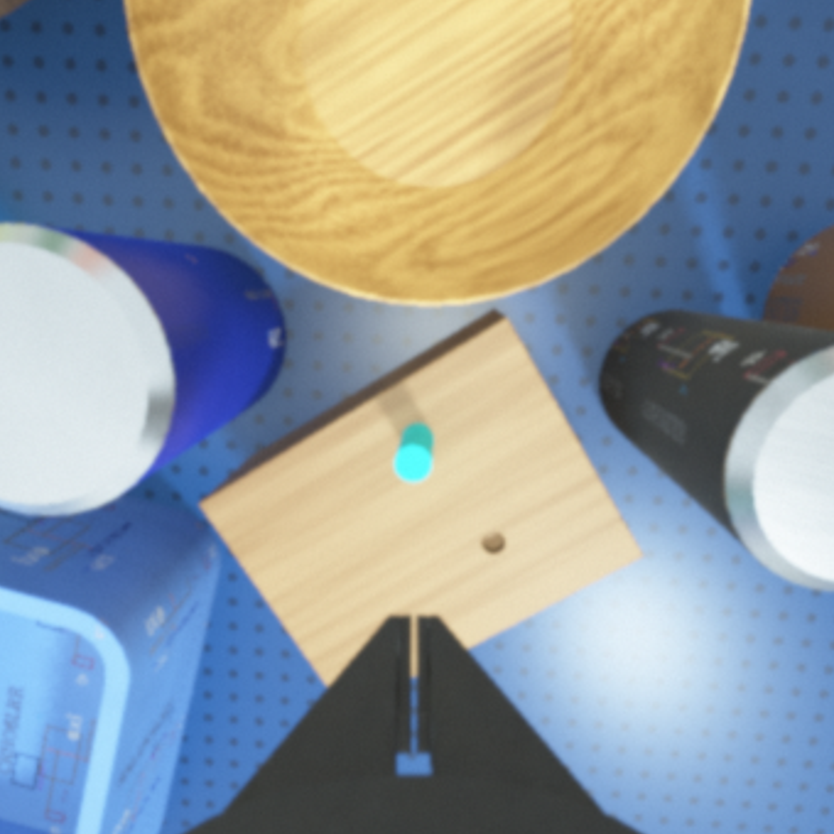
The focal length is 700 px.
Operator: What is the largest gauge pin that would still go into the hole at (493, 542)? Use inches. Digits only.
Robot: 0.3
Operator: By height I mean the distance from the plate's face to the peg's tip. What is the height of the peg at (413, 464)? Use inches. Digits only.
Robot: 1.2
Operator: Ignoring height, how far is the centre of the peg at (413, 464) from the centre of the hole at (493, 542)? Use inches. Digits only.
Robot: 1.6
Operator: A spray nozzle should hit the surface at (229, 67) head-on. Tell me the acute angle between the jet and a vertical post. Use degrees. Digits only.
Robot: 46
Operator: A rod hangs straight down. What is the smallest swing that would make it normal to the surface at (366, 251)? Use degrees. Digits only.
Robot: 51
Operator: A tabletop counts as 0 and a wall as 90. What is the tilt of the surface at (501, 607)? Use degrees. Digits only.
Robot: 0
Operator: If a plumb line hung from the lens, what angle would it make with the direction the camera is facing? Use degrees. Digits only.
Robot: 12
